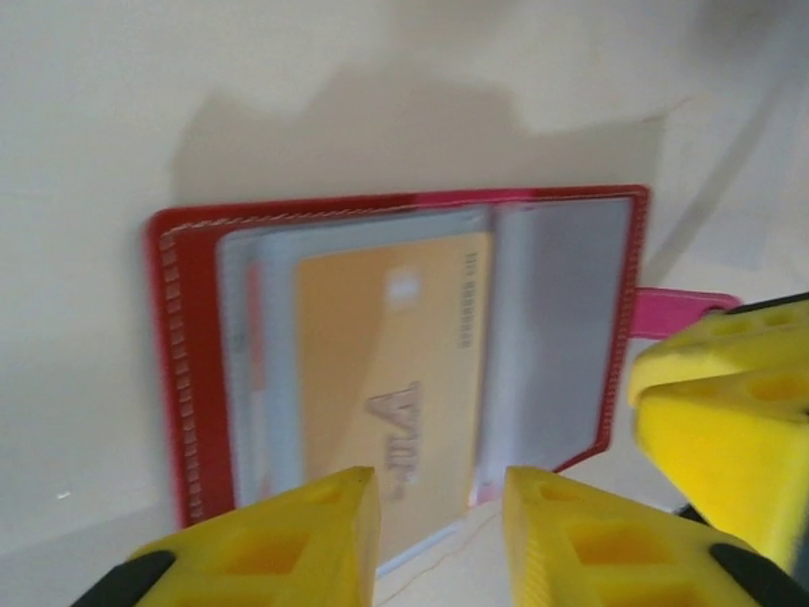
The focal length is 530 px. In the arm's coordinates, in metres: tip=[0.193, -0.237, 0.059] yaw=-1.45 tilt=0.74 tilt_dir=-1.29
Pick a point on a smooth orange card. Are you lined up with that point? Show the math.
Smooth orange card: pixel (393, 379)
Spot straight below the gripper: (340, 420)
Error right in the picture ≈ 0.015 m
Error up in the picture ≈ 0.005 m
Picture right, in the arm's axes = (cos(yaw), sin(yaw)) = (cos(-1.45), sin(-1.45)) = (0.121, -0.993)
Picture up, in the arm's axes = (-sin(yaw), cos(yaw)) = (0.993, 0.121)
Move = error right × picture right + error up × picture up = 0.015 × (0.121, -0.993) + 0.005 × (0.993, 0.121) = (0.007, -0.014) m
New position = tip + move = (0.193, -0.237) + (0.007, -0.014) = (0.200, -0.251) m
Distance to move = √(0.007² + (-0.014)²) = 0.016 m
Lined up (within 0.02 m)? 0.016 < 0.02, so yes
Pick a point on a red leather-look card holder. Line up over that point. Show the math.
Red leather-look card holder: pixel (190, 366)
Spot straight below the gripper: (340, 420)
Error right in the picture ≈ -0.027 m
Error up in the picture ≈ 0.020 m
Picture right, in the arm's axes = (cos(yaw), sin(yaw)) = (cos(-1.45), sin(-1.45)) = (0.121, -0.993)
Picture up, in the arm's axes = (-sin(yaw), cos(yaw)) = (0.993, 0.121)
Move = error right × picture right + error up × picture up = -0.027 × (0.121, -0.993) + 0.020 × (0.993, 0.121) = (0.017, 0.029) m
New position = tip + move = (0.193, -0.237) + (0.017, 0.029) = (0.210, -0.208) m
Distance to move = √(0.017² + 0.029²) = 0.034 m
Lined up to begin with (within 0.02 m)? 0.034 ≥ 0.02, so no
